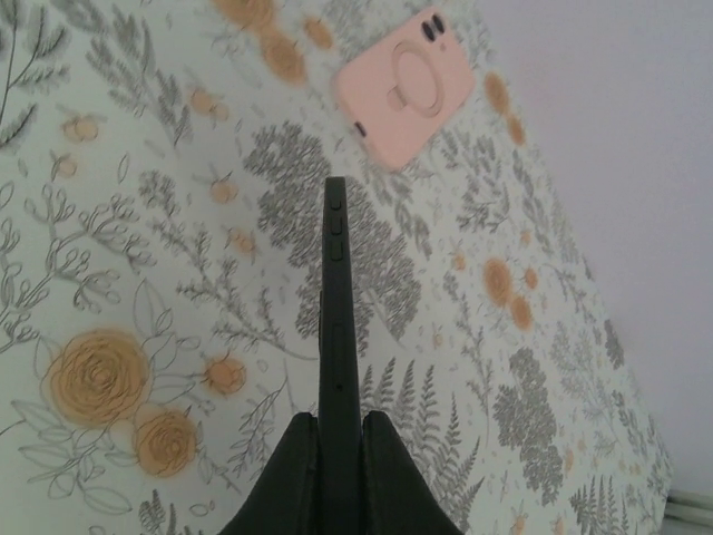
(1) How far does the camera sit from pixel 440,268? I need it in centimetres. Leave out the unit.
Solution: 35.2
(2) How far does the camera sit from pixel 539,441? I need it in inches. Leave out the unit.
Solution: 15.9
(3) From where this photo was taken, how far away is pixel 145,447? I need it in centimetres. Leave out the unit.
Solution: 19.9
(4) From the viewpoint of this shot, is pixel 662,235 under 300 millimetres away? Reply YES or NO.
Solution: NO
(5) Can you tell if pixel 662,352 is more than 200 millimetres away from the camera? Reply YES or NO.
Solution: YES
